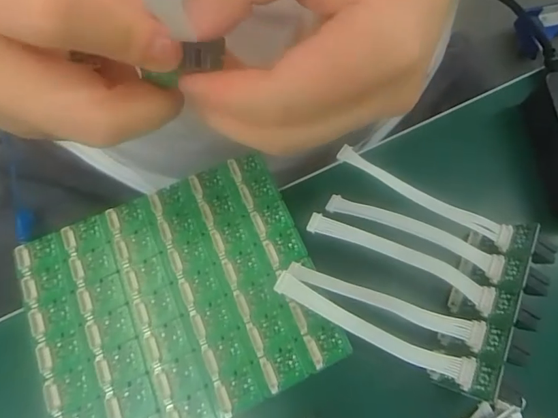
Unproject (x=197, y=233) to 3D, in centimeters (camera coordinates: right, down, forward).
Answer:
(-4.0, 1.1, 23.3)

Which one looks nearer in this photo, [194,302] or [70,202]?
[194,302]

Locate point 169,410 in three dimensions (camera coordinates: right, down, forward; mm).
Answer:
(-45, 83, 209)

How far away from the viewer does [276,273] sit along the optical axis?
22.3 cm

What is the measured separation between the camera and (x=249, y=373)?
211mm

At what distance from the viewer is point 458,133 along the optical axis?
0.896 feet

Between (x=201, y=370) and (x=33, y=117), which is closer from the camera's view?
(x=33, y=117)

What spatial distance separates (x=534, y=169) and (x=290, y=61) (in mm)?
182

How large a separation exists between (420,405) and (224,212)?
0.424 ft

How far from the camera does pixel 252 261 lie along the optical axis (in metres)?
0.227

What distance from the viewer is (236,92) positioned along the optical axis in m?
0.152

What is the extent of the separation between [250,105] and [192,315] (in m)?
0.111

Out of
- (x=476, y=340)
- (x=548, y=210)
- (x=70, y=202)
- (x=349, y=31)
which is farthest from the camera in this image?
(x=70, y=202)

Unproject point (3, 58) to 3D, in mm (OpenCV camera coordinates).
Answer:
(-85, -48, 146)

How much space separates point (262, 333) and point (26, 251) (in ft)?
0.393

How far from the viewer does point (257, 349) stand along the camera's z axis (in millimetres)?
212

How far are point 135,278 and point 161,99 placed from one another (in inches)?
3.65

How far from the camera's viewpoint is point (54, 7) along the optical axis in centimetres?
12.4

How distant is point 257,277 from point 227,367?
4.0 centimetres

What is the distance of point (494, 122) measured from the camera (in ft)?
0.874

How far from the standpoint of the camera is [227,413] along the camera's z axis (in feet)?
0.673

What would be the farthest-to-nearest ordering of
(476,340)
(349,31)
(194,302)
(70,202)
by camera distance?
(70,202)
(194,302)
(476,340)
(349,31)

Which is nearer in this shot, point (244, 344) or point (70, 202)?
point (244, 344)
